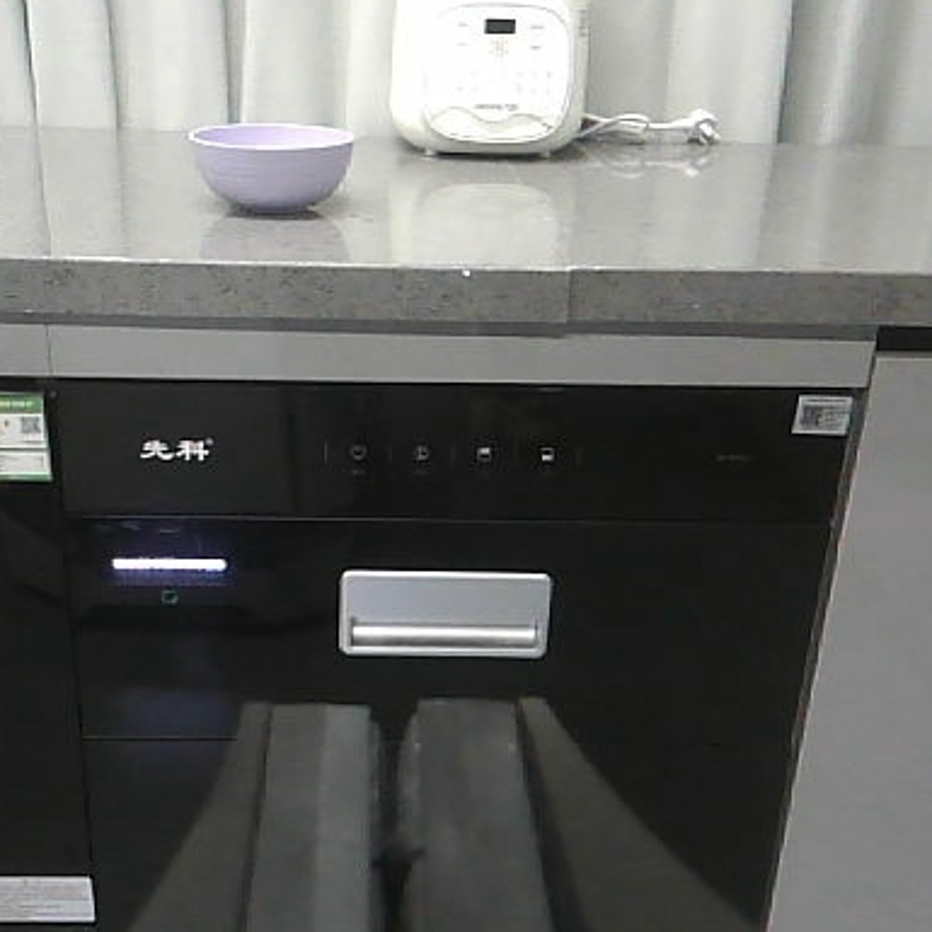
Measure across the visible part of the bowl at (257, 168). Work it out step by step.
Actual span ~ 11.7 cm
Endpoints: (199, 168), (347, 168)
Span in pixels = 347 - 199 = 148 px
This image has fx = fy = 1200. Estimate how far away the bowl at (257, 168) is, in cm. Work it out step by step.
Depth = focal length * actual span / span in pixels = 1200 * 11.7 / 148 = 94.9 cm
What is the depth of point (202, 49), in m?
1.38
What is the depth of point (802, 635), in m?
0.96
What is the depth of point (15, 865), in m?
1.03
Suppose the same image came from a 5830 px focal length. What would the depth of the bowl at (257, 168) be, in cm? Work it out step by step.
Depth = focal length * actual span / span in pixels = 5830 * 11.7 / 148 = 460.9 cm
